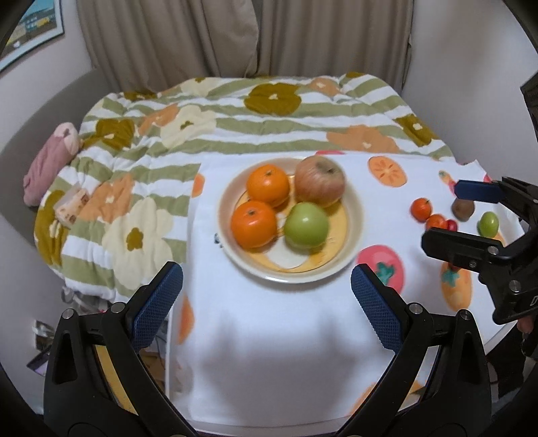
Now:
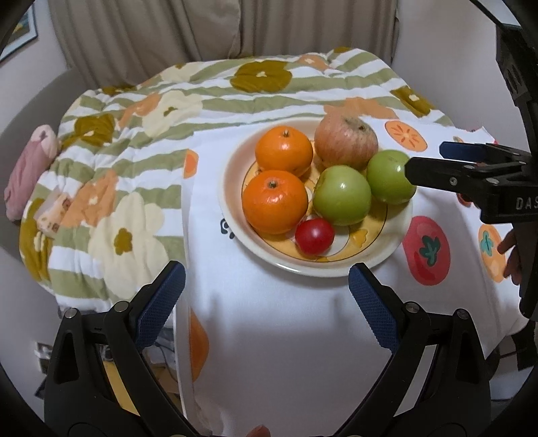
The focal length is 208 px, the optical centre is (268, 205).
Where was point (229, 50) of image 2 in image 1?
[246, 68]
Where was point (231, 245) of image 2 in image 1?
[221, 253]
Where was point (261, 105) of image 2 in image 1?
[269, 128]
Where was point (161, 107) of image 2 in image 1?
[179, 120]
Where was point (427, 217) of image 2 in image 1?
[387, 247]
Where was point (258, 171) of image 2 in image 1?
[248, 198]
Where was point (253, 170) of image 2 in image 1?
[244, 197]
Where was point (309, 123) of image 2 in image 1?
[294, 161]
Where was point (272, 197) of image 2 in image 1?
[250, 221]
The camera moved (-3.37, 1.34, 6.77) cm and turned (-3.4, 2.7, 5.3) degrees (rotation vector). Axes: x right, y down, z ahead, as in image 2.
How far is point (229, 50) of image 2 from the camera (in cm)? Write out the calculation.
In image 1: (246, 68)
Lens distortion: too large to triangulate
Depth ~ 86.1 cm
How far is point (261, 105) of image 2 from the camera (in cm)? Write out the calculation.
In image 1: (269, 128)
Lens distortion: too large to triangulate
Depth ~ 66.2 cm
